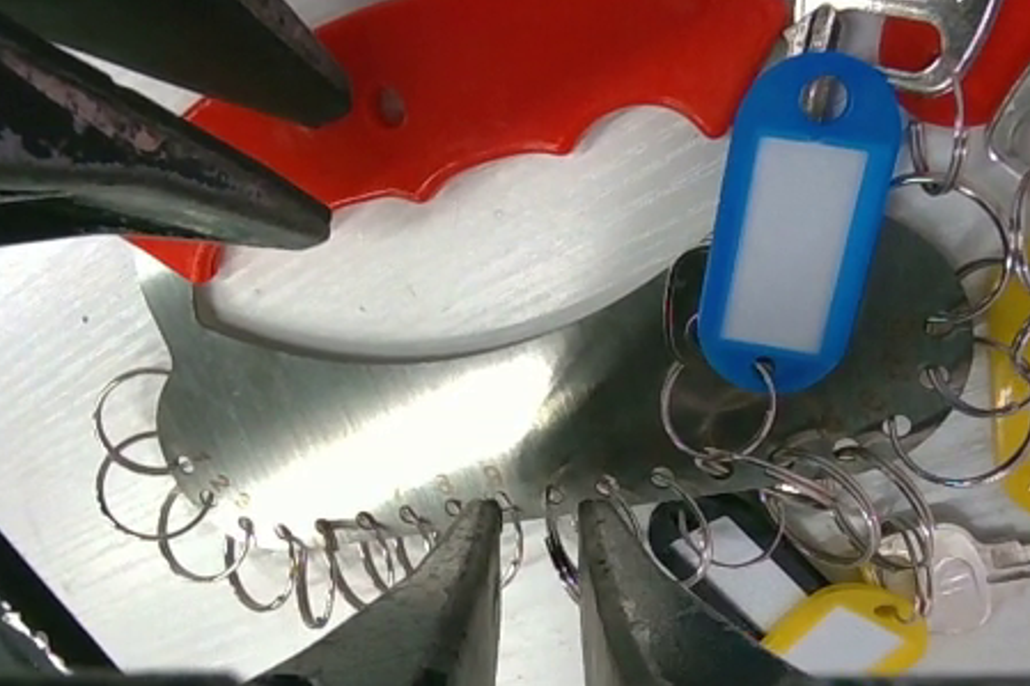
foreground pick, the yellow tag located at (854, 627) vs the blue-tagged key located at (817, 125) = blue-tagged key
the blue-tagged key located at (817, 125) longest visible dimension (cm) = 4.8
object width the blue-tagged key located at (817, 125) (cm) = 2.1
